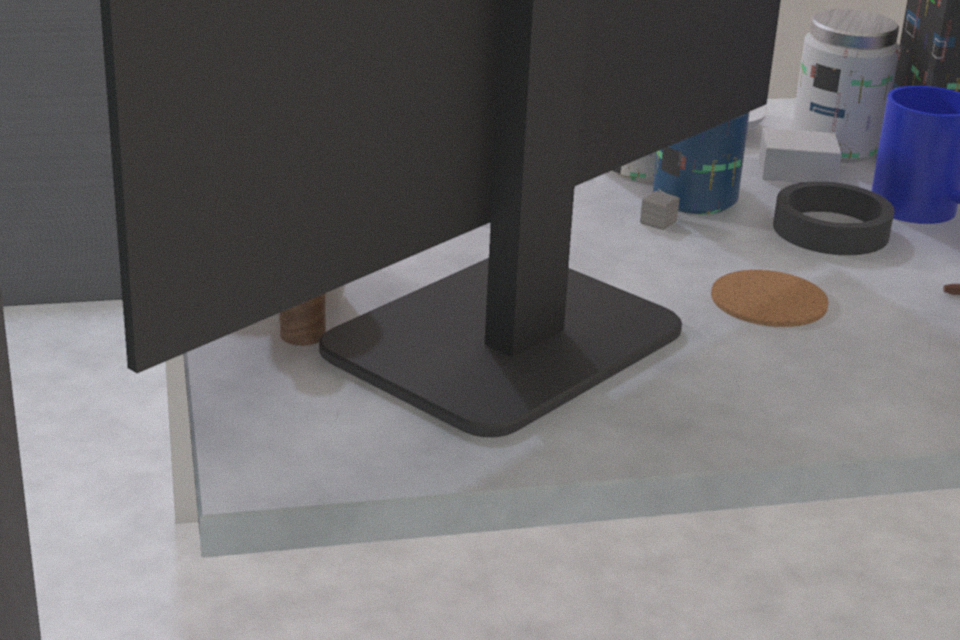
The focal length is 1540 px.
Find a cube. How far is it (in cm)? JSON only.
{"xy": [659, 210], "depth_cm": 124.3}
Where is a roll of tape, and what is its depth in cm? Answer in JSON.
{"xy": [836, 203], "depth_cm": 129.0}
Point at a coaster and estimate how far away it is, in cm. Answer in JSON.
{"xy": [769, 298], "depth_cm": 113.9}
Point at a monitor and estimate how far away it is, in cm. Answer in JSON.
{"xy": [401, 164], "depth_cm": 91.9}
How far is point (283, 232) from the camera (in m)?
0.863
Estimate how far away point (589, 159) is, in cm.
106.8
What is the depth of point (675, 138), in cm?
114.4
